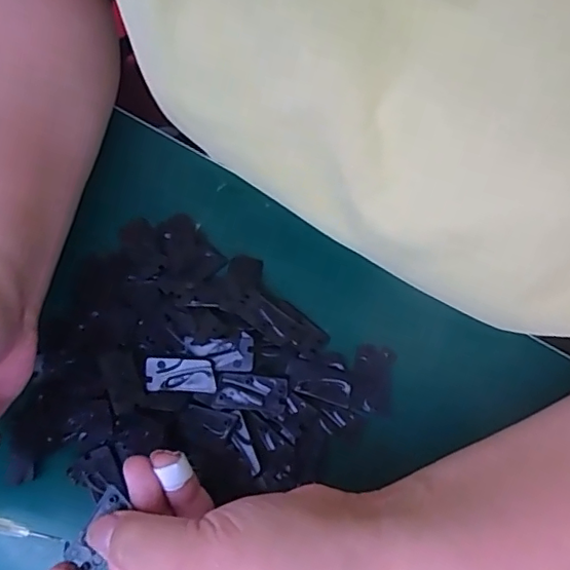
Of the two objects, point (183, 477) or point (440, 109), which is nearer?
point (440, 109)

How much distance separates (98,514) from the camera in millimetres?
231

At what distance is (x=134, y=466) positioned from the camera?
0.233m

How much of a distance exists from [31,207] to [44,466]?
0.122 meters

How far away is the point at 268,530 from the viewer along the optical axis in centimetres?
19.0

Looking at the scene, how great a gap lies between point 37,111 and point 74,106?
0.022 meters

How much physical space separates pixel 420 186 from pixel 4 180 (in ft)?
0.597

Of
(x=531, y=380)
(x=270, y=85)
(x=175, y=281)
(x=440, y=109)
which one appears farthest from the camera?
(x=175, y=281)

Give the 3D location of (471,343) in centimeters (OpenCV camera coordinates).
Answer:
(9.3, 3.0, 28.6)

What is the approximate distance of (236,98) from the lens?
0.787 feet

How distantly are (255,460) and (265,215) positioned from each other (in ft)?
0.437

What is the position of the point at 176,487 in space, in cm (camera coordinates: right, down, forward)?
(-4.5, 8.4, 23.4)

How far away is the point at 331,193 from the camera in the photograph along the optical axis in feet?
0.798

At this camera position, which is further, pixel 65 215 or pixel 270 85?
pixel 65 215

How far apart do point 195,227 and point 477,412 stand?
0.175m

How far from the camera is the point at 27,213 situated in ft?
0.871

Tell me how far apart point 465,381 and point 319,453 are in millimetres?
80

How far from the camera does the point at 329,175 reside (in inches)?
9.29

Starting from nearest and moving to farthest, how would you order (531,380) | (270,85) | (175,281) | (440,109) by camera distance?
(440,109) < (270,85) < (531,380) < (175,281)

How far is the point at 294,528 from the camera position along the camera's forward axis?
0.627 feet

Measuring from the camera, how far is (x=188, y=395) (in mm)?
279

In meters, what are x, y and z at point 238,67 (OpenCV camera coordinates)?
(-0.018, -0.082, 0.230)
